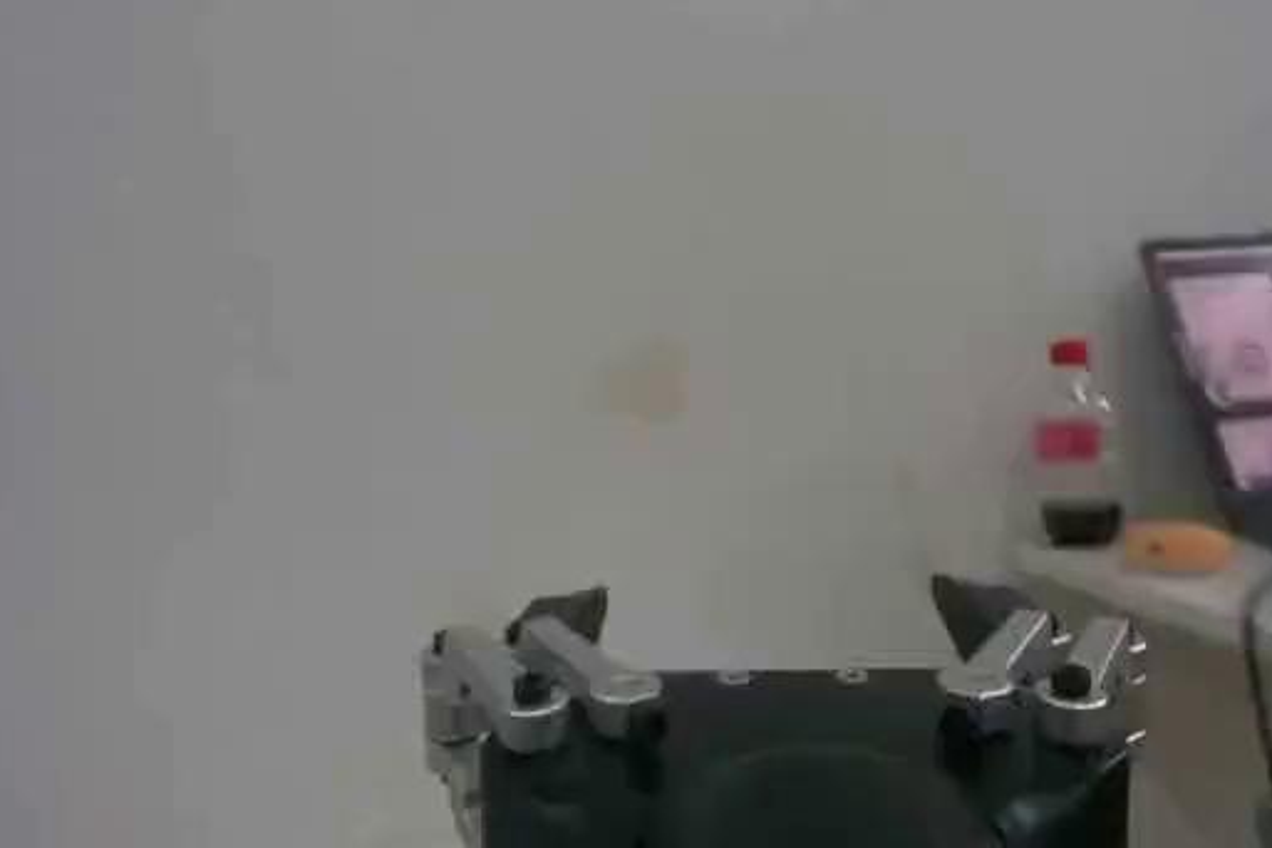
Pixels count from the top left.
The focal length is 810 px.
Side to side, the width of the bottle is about 6.0 centimetres.
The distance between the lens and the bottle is 64.7 centimetres.
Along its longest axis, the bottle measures 16.6 centimetres.
